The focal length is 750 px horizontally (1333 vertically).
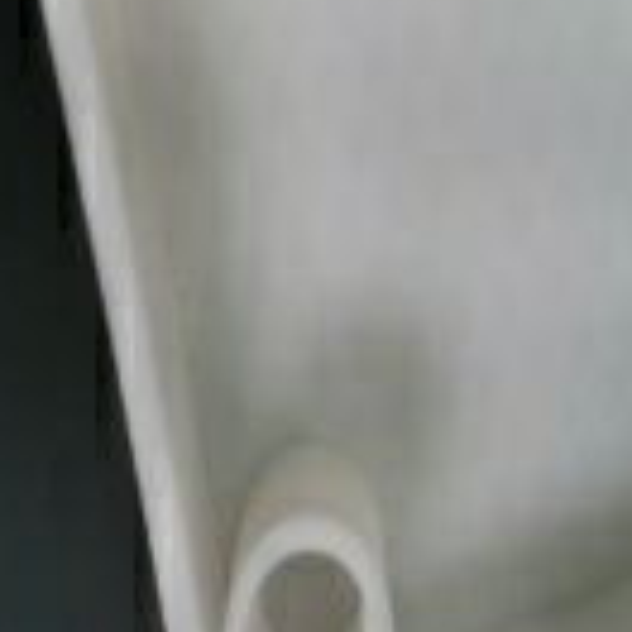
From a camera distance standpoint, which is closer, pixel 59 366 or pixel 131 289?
pixel 131 289

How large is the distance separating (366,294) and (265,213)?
0.93 inches

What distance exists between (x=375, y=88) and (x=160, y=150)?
0.045 m

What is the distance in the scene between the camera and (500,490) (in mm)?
168

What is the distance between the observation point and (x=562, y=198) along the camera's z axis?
16.0 cm

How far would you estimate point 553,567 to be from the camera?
0.171 meters

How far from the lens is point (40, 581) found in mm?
174

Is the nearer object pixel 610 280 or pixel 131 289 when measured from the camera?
pixel 131 289

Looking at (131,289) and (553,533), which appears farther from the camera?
(553,533)

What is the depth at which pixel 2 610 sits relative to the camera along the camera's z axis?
17.4 centimetres

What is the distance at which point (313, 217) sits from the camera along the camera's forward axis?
0.160 meters

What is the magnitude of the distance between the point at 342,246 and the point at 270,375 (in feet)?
0.073

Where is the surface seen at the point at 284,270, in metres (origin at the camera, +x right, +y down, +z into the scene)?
(-0.007, -0.005, 0.161)

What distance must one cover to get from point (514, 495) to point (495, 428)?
0.033ft

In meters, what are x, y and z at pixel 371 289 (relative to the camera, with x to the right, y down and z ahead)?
(0.012, -0.003, 0.162)

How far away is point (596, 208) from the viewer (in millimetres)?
160

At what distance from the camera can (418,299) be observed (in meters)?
0.162

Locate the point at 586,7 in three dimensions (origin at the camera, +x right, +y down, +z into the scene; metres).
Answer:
(0.055, -0.035, 0.155)

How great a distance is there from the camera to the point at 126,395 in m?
0.139

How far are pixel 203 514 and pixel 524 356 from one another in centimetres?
7.2
